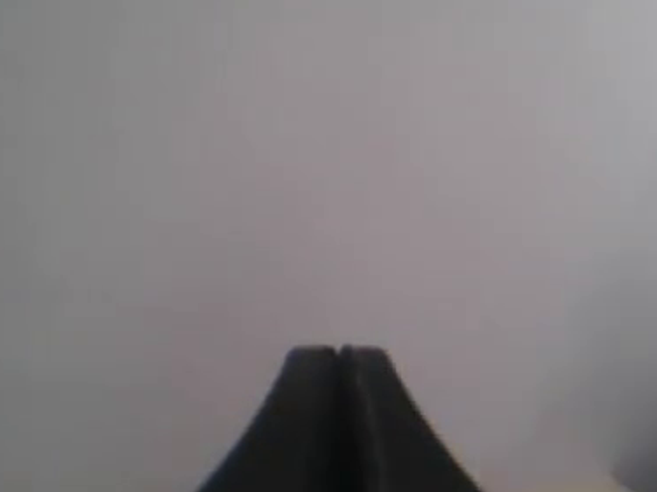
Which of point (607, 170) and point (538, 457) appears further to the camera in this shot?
point (538, 457)

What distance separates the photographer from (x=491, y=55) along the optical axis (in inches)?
23.28

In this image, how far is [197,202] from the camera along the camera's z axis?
528mm

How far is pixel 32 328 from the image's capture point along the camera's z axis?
20.28 inches

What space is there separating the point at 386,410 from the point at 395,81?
0.481 m

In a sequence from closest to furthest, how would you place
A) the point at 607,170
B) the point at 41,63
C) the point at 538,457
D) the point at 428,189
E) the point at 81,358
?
1. the point at 41,63
2. the point at 81,358
3. the point at 428,189
4. the point at 607,170
5. the point at 538,457

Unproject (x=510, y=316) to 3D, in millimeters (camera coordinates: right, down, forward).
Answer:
(158, 60, 754)

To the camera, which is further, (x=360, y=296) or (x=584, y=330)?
(x=584, y=330)

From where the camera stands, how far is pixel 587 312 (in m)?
0.810

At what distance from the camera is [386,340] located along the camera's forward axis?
0.685m

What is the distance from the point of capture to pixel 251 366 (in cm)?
62.5

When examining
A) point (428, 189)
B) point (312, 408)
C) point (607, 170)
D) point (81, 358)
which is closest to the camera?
point (312, 408)

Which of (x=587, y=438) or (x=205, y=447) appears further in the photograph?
(x=587, y=438)

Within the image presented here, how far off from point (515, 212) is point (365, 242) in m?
0.144

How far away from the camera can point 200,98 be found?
19.45 inches

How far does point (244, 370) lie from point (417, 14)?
0.275 m

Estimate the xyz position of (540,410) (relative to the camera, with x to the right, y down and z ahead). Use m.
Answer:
(0.206, 0.159, 0.855)

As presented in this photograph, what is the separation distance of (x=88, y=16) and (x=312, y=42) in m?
0.136

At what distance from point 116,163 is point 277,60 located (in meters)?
0.112

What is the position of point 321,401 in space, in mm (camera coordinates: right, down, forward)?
(-1, 18, 100)

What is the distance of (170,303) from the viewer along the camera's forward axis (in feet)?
1.831

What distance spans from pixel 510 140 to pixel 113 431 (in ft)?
1.149

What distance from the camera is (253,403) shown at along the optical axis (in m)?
0.646
